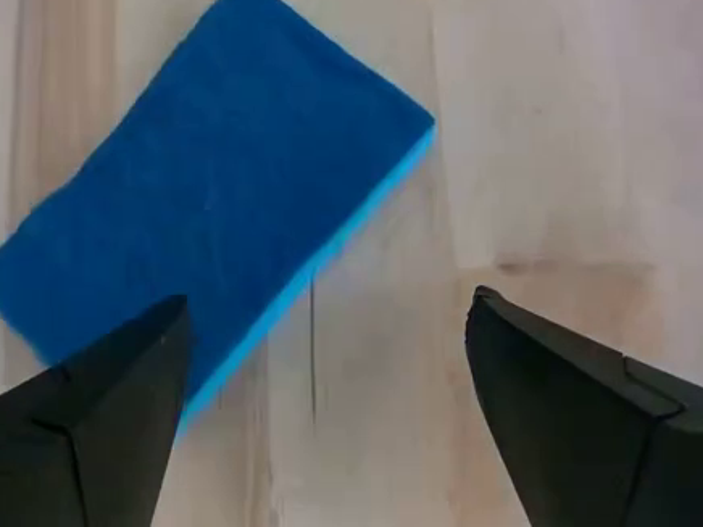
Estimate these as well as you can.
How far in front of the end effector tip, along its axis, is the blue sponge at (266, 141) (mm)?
About 28 millimeters.
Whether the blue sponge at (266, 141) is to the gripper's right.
No.
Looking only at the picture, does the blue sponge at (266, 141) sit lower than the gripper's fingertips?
No.
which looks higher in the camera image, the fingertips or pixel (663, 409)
The fingertips.
